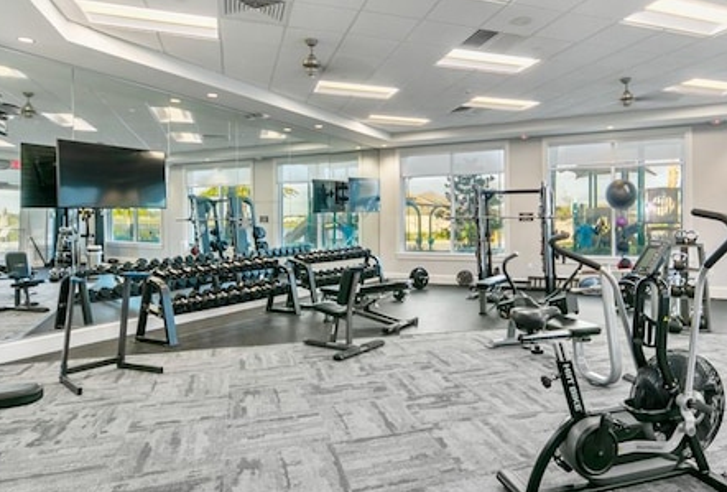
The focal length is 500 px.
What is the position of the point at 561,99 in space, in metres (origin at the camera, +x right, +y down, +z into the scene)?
(2.91, -2.15, 6.97)

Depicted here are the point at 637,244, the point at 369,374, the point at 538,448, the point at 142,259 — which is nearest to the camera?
the point at 538,448

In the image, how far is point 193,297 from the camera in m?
6.44

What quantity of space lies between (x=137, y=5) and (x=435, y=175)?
22.5 feet

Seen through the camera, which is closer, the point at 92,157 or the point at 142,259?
the point at 92,157

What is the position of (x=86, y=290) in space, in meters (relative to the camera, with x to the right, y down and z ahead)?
(-2.86, 0.45, 5.56)

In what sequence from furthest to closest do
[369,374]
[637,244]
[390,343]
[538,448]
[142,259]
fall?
1. [637,244]
2. [142,259]
3. [390,343]
4. [369,374]
5. [538,448]

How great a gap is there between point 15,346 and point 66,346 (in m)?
1.22

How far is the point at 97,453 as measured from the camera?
290 centimetres

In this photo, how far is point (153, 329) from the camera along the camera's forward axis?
608 centimetres

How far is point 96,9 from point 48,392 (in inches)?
122

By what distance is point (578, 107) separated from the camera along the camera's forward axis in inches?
293

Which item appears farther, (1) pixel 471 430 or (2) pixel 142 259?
(2) pixel 142 259

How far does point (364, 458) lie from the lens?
2.69 metres

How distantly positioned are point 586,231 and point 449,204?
2.70m

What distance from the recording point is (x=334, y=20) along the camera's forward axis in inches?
172

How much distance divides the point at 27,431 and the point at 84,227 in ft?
8.87

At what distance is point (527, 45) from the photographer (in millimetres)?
4856

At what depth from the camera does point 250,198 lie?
26.0 feet

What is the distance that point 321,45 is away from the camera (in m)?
5.00

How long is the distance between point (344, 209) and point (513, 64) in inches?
167

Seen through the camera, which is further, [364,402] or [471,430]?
[364,402]

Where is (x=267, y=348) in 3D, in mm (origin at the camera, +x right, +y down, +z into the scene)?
(-927, 998, 5099)
